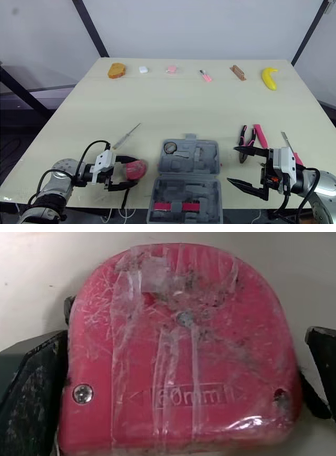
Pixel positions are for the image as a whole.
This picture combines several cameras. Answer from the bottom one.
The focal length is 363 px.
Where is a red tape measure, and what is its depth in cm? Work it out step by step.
Location: (179, 350)
Edges: (69, 356), (292, 339)
Size in pixels = sqrt((292 - 69)^2 + (356 - 339)^2) = 224 px
Actual size ≈ 5.5 cm
Depth = focal length * actual size / size in pixels = 363 * 5.5 / 224 = 8.9 cm
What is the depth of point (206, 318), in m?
0.091
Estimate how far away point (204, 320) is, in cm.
9.1
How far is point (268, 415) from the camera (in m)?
0.080
